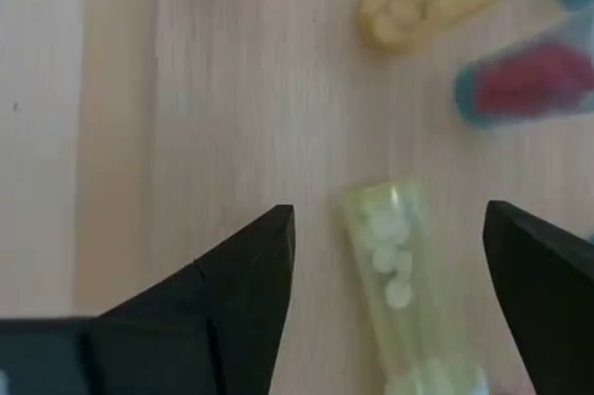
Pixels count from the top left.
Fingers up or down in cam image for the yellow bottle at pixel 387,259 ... Down.
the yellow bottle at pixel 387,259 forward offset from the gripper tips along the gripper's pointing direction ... 1.9 centimeters.
